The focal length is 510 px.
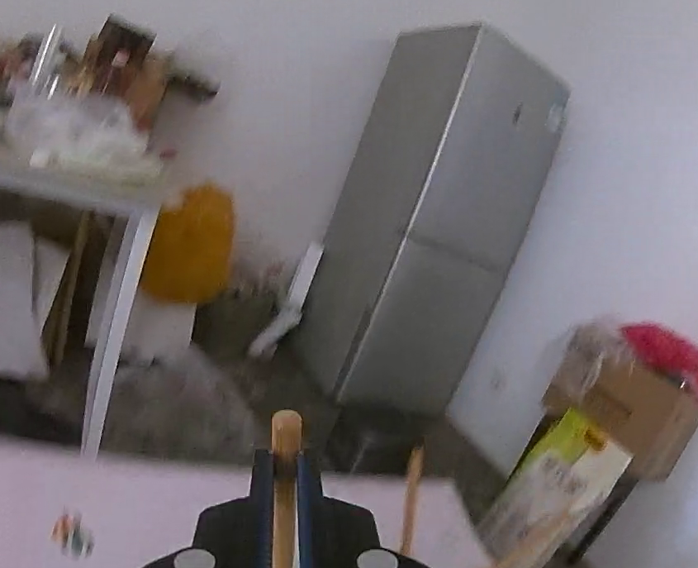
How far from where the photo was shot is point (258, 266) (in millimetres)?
2213

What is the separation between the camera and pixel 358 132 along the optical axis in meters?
2.304

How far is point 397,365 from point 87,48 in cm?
177.4

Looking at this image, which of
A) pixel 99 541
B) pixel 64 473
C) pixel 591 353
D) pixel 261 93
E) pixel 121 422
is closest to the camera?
pixel 99 541

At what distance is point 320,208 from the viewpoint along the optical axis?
7.664ft

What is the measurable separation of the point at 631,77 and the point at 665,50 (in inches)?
8.86

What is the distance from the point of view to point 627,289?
5.774 ft

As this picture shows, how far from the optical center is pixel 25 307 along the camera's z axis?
1.266 m

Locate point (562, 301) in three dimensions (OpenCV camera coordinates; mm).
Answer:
(897, 53, 1996)

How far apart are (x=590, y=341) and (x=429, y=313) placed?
72.0cm

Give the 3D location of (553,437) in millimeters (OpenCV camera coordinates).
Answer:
(631, 443, 1400)

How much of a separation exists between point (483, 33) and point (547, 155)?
0.618 m

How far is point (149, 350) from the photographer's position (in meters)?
1.687

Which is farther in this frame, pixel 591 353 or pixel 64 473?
pixel 591 353

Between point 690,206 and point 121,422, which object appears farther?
point 690,206

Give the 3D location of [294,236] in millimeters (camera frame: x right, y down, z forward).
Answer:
(-246, -221, 2312)

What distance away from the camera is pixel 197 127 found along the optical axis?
6.481 ft

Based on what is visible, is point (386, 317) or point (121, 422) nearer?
point (121, 422)

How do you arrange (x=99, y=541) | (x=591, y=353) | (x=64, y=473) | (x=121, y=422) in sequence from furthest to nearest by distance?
(x=591, y=353)
(x=121, y=422)
(x=64, y=473)
(x=99, y=541)

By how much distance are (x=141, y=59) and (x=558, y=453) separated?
1.890 meters

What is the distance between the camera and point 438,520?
650 mm

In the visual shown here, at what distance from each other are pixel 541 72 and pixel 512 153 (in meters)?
0.390

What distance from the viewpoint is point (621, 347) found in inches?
55.58
